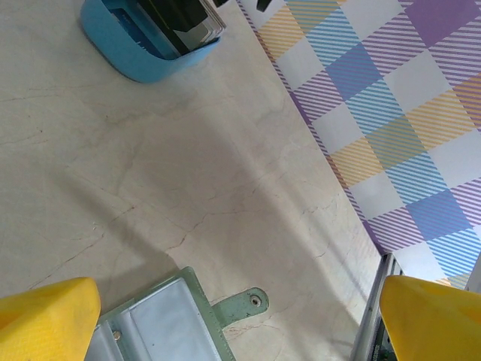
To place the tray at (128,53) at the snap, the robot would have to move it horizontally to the right in the image.
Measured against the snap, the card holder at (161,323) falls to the left in the image.
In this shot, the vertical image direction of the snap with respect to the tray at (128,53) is down.
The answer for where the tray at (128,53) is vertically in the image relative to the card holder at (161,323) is up.
